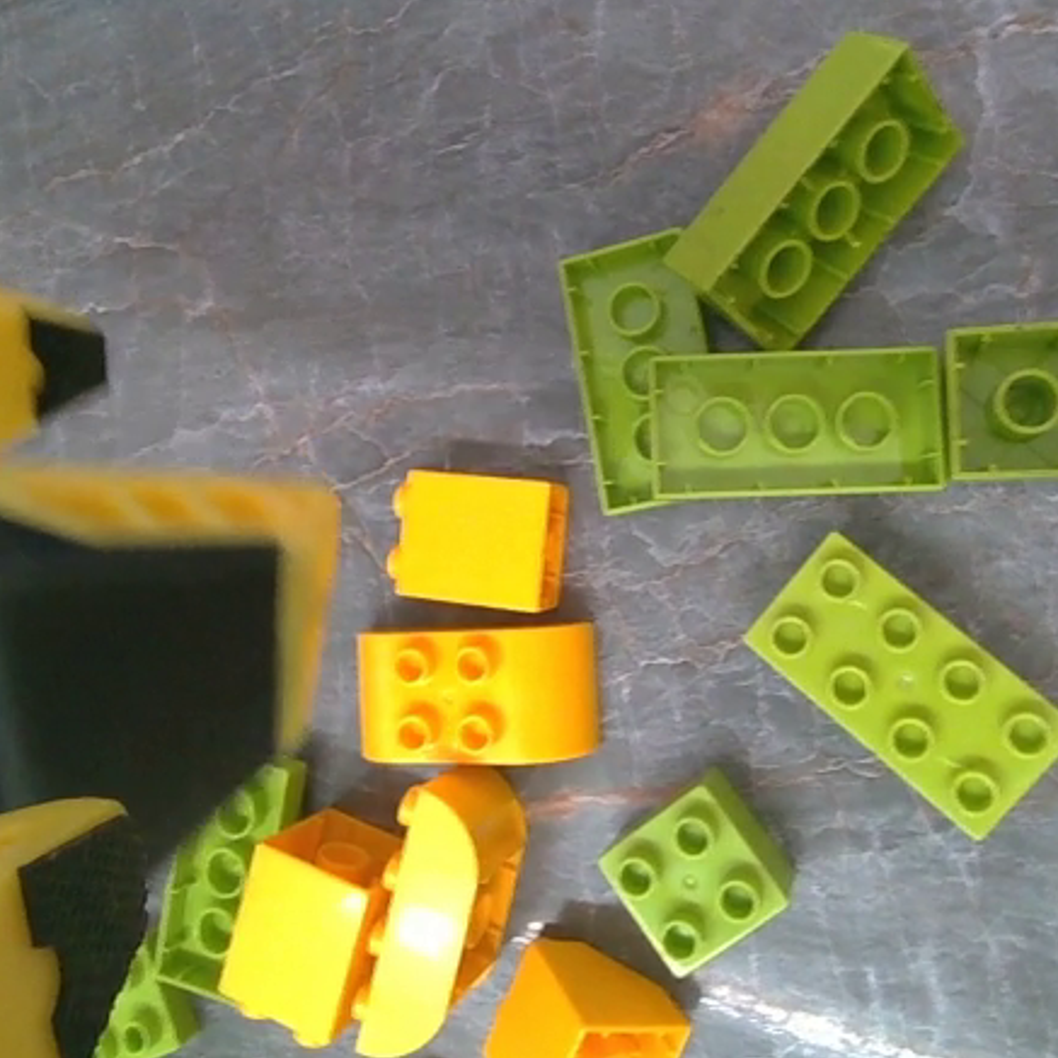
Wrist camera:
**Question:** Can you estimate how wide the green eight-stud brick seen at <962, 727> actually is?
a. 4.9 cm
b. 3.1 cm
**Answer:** b.

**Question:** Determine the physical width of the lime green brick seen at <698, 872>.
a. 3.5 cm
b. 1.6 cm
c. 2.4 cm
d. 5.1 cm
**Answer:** a.

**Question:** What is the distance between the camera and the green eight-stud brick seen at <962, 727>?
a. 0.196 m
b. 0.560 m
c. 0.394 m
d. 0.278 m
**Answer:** a.

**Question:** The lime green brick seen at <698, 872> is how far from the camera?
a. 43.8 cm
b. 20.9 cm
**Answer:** b.

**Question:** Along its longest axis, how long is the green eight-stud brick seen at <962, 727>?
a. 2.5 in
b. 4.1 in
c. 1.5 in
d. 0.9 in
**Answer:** a.

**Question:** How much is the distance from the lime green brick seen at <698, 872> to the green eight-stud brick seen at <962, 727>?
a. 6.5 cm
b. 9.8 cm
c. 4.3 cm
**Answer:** a.

